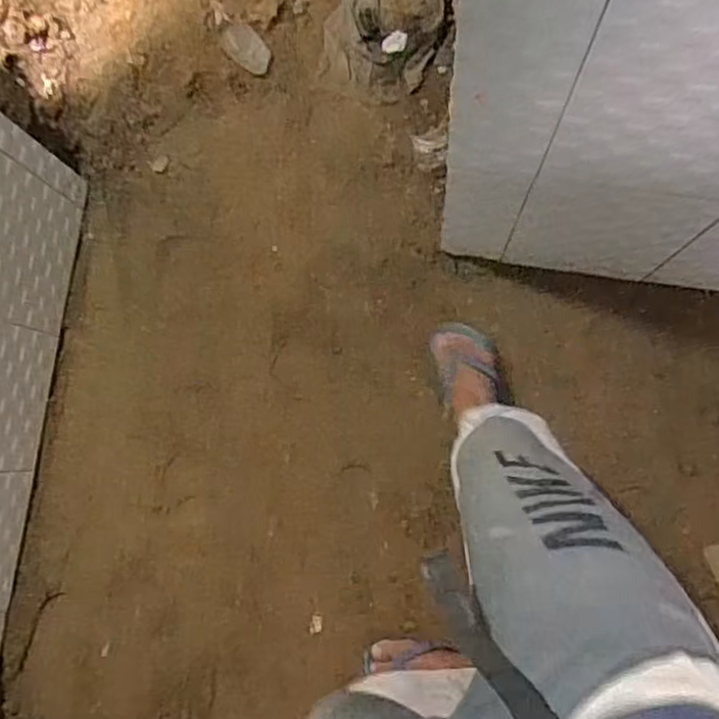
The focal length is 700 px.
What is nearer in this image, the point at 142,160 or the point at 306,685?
the point at 306,685

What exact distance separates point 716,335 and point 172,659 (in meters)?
1.15

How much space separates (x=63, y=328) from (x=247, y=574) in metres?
0.59

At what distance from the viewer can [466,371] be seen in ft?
4.03

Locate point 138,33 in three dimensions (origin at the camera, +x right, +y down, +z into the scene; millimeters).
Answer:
(-473, -698, 1493)

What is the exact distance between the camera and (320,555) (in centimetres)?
129.5

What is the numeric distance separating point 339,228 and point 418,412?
386mm

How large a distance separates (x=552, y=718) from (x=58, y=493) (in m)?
1.12

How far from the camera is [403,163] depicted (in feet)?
4.50

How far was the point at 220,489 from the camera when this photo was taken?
4.355 feet

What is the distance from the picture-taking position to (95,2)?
149.6cm

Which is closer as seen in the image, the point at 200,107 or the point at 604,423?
the point at 604,423

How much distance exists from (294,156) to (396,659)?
3.196ft

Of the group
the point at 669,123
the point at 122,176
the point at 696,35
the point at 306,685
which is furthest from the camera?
the point at 122,176

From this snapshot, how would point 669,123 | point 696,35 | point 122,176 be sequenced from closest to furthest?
point 696,35 → point 669,123 → point 122,176

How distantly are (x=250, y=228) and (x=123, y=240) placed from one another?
27.2cm

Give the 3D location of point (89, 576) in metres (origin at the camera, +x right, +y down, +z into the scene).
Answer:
(-0.501, 0.403, 1.296)

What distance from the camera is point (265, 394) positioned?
134.4 cm

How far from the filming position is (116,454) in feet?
4.38

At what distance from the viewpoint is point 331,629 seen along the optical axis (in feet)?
4.12

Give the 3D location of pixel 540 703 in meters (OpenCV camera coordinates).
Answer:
(0.115, 0.218, 0.443)

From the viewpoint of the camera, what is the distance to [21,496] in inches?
50.24

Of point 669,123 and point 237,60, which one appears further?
point 237,60
